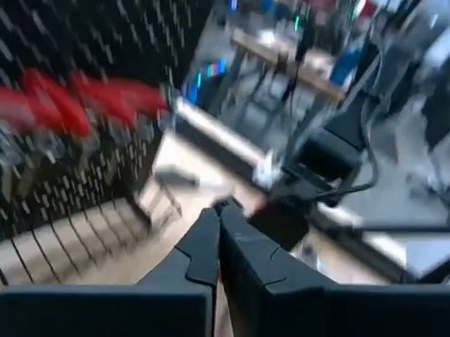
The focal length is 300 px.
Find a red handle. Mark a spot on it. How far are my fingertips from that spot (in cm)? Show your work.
Where the fingertips would meet: at (220, 224), depth ≈ 11.0 cm
Red handle: at (41, 87), depth ≈ 26.4 cm
Forward = object depth − fingertip depth = 26.4 − 11.0 = 15.4 cm
Right of the fingertips ≈ -14.2 cm
Down from the fingertips ≈ -9.2 cm
Straight-line distance = √(forward² + right² + down²) = √(15.4² + (-14.2)² + (-9.2)²) = 22.9 cm
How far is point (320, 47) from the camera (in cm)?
183.7
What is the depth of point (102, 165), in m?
0.419
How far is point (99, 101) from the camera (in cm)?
28.8
